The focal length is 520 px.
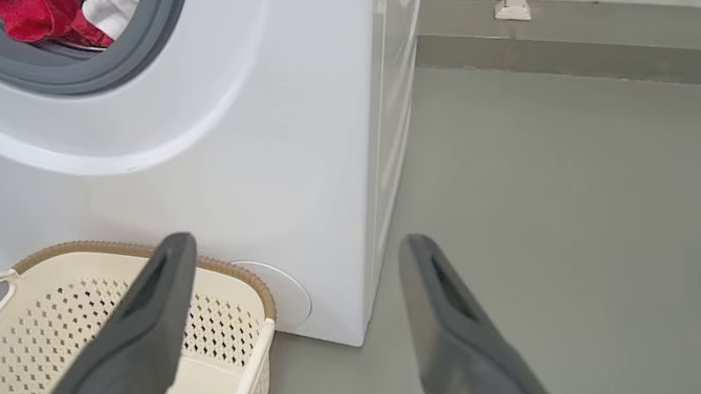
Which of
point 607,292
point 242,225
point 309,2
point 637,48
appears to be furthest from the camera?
point 637,48

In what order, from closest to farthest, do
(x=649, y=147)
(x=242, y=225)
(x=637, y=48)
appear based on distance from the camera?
(x=242, y=225) < (x=649, y=147) < (x=637, y=48)

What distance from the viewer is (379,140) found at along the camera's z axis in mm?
410

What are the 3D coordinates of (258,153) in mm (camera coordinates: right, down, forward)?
(-76, -35, 412)

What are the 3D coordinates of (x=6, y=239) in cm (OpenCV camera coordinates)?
(-41.3, 5.3, 57.1)

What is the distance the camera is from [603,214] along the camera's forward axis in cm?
75.1

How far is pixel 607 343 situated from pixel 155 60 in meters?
0.537

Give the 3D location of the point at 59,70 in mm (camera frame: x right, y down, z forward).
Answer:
(-256, -110, 416)

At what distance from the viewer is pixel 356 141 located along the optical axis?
0.387 m

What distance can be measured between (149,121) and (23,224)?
9.65 inches

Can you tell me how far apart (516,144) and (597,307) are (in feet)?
1.093

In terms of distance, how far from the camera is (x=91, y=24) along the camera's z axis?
1.545 ft

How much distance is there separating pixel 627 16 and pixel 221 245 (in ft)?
3.395

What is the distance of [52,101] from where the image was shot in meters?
0.442

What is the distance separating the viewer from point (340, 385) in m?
0.544

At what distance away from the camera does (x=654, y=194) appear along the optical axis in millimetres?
783

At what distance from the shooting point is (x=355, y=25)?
32.9cm

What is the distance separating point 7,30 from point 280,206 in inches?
12.69

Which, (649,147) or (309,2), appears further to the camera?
(649,147)

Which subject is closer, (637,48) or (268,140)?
(268,140)

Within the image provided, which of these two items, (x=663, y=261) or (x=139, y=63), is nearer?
(x=139, y=63)

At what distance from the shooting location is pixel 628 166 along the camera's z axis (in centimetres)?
83.3

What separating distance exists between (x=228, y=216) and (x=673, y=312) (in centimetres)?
50.3
